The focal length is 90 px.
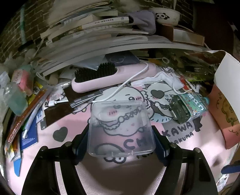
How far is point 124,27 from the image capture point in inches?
7.15

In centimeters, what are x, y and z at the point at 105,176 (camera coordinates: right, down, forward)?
(-1.6, 8.7, 8.2)

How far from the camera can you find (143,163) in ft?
0.302

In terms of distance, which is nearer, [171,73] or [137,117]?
[137,117]

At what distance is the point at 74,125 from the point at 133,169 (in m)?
0.105

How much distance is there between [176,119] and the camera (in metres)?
0.133

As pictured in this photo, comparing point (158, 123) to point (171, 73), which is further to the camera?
point (171, 73)

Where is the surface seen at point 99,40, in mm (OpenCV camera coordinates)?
(-45, -138, 169)

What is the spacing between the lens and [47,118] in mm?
131

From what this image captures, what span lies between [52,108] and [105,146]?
5.05 inches

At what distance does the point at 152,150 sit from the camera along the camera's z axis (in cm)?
9.7

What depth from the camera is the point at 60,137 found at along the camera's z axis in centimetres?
11.2

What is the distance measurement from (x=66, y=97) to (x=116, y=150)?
0.138m

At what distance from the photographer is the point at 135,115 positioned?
0.140m

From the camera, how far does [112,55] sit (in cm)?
22.3

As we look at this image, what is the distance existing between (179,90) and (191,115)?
0.086m

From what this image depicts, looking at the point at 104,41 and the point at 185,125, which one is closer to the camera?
the point at 185,125
